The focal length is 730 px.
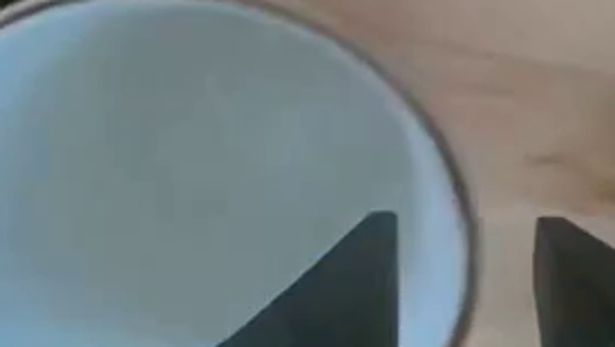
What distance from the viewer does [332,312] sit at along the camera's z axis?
2.79 inches

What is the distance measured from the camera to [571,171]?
0.739ft

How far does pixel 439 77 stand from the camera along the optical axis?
21.7 cm

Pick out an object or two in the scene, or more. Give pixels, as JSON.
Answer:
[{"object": "white mug", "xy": [142, 189]}]

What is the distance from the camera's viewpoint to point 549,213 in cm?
23.0

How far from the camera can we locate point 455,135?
22.4 centimetres
